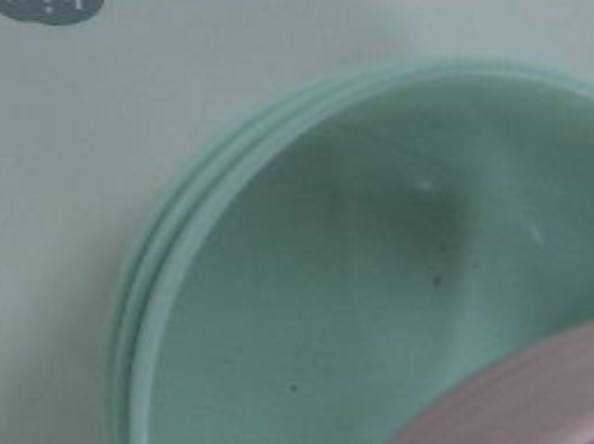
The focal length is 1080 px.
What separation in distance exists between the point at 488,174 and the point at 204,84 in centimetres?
7.7

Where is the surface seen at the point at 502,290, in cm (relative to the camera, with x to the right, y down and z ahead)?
(5.0, 1.7, 27.1)

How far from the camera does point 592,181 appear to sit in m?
0.236

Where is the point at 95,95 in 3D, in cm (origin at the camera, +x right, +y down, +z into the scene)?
(-5.1, -3.2, 27.0)

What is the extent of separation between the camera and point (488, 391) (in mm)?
159

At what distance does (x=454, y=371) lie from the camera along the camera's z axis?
0.285m

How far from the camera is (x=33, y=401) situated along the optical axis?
0.889ft

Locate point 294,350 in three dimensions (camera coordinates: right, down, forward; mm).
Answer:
(-1, 33, 276)

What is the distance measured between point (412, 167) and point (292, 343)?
0.178 feet

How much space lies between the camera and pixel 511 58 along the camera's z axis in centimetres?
30.9

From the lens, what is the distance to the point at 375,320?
279 mm

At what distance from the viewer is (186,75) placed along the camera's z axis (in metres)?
0.278

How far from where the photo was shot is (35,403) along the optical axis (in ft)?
0.890

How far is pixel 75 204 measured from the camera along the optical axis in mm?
271
